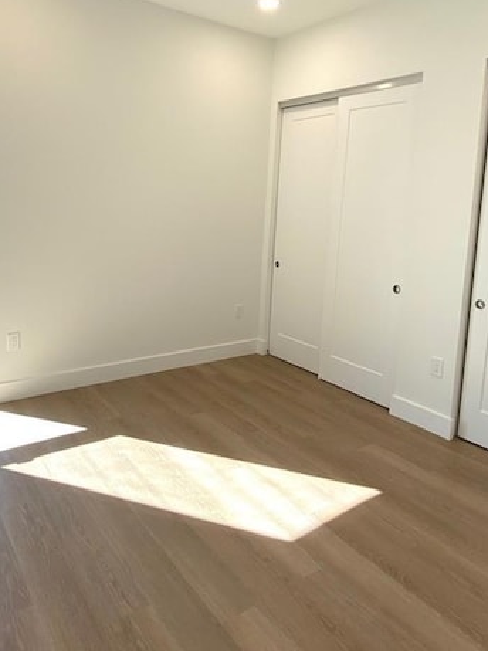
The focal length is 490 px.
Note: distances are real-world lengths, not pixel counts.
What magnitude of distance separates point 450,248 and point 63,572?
2.62m

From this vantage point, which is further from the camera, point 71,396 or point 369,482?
point 71,396

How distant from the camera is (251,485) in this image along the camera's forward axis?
260 cm

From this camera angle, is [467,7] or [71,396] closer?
[467,7]

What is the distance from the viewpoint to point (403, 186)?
10.8ft

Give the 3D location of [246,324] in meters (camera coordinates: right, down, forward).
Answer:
(0.01, -0.05, 4.53)

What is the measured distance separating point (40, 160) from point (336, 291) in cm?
235

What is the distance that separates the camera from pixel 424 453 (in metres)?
3.04

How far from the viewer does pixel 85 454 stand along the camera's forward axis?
9.05 feet

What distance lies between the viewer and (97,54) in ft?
10.2

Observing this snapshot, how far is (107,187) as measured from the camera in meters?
3.37

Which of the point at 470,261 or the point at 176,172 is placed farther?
the point at 176,172

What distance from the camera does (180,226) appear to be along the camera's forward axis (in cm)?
383

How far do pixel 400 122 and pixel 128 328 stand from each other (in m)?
2.46

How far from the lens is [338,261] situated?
12.5ft

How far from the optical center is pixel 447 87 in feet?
9.40

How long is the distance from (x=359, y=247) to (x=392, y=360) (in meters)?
0.84

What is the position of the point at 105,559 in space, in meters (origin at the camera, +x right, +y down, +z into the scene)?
(-0.55, 0.89, 2.06)

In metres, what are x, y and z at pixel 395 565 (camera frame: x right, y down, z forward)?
(0.60, 0.93, 2.16)

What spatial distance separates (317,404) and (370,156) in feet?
5.95

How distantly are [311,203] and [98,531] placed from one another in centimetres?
284

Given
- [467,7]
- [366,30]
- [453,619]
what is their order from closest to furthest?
[453,619] < [467,7] < [366,30]

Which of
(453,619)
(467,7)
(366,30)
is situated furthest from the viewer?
(366,30)
